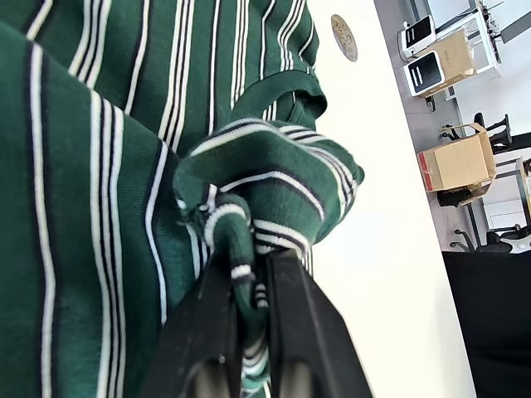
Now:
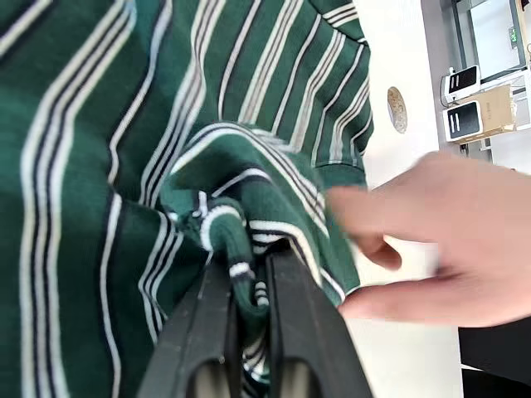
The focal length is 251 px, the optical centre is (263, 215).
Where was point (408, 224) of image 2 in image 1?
moved
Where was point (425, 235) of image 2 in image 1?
moved
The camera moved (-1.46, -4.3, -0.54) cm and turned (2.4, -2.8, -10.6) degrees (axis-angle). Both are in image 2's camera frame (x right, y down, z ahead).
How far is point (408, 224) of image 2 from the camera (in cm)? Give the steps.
Same point in image 1: it moved, so can't triangulate
Depth ≈ 11.8 cm
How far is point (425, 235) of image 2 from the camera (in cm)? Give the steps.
Same point in image 1: it moved, so can't triangulate
Depth ≈ 11.7 cm
